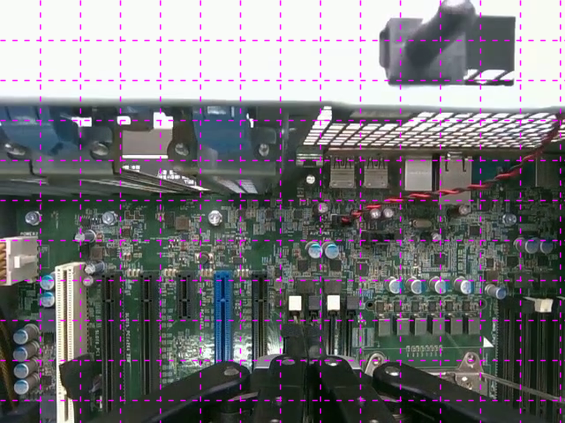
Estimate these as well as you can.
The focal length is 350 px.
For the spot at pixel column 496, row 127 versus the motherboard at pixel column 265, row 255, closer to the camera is the spot at pixel column 496, row 127.
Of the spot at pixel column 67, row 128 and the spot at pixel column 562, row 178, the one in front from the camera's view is the spot at pixel column 67, row 128.
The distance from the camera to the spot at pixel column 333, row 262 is 20.0 cm.
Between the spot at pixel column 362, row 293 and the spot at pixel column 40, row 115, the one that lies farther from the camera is the spot at pixel column 362, row 293.
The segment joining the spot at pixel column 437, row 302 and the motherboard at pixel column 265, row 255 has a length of 10.5 cm.
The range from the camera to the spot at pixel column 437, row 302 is 20.3 cm.
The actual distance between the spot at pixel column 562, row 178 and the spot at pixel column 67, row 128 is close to 25.0 cm.
